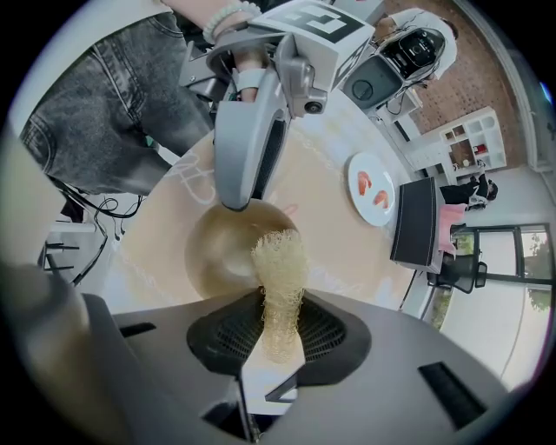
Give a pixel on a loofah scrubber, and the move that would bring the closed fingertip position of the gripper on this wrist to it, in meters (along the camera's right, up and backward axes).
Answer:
(281, 260), offset (0.008, 0.026, 0.013)

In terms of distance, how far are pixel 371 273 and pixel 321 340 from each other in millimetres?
242

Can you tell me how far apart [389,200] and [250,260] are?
0.320m

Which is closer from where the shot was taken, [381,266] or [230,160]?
[230,160]

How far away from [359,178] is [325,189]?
86 millimetres

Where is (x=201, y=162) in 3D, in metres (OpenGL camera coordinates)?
(-0.113, 0.088, -0.163)

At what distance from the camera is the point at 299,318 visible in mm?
87

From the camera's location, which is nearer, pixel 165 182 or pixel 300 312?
pixel 300 312

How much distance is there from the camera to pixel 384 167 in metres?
0.257

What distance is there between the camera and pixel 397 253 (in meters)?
0.238

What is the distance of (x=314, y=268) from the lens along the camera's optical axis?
0.654 ft

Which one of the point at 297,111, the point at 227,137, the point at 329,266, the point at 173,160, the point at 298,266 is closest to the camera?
the point at 227,137

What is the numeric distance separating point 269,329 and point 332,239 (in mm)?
166

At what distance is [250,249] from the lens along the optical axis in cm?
17.5

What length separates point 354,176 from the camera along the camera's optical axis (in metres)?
0.223

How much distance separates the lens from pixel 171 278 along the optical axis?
148 millimetres

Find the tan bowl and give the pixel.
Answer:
(217, 253)

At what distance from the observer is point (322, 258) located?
20.4cm

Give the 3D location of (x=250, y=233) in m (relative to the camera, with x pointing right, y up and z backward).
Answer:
(-0.040, -0.014, -0.175)
